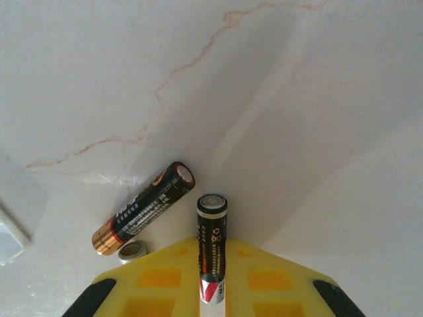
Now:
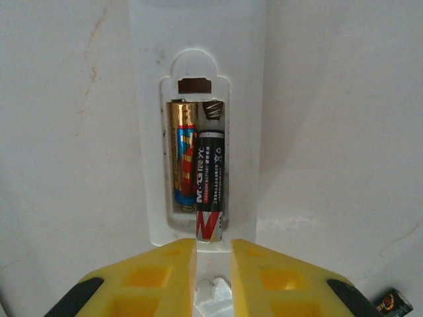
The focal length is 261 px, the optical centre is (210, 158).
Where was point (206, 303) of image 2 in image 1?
out of view
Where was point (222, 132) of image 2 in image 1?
moved
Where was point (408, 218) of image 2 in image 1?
[194, 23]
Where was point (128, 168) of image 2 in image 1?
out of view
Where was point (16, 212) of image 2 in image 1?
out of view
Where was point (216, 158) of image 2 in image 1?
moved
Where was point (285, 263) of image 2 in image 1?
on the gripper
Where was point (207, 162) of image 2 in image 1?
moved
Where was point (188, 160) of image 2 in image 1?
moved
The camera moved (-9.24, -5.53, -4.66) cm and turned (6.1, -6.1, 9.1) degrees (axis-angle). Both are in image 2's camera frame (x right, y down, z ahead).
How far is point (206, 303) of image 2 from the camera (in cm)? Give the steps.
Same point in image 1: out of view, so can't triangulate
Depth by eye ≈ 14.7 cm
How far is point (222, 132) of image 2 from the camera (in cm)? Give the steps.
Same point in image 1: it moved, so can't triangulate
Depth by eye ≈ 9.7 cm
